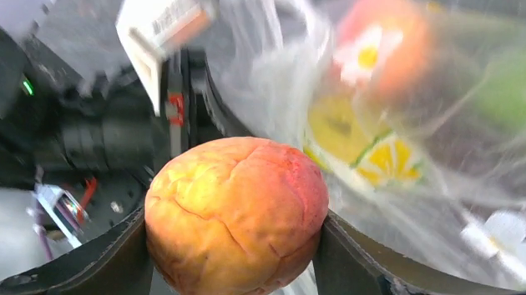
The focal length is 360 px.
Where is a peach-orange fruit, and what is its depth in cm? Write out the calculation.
Position in the image: (238, 194)
Endpoints: (146, 222), (321, 222)
Size in the image = 321 − 146 = 175 px
Real size ≈ 5.8 cm
Depth = focal length × real size ÷ size in the image = 360 × 5.8 ÷ 175 = 11.9 cm
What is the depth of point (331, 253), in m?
0.113
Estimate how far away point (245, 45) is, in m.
0.366
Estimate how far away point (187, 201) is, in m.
0.114
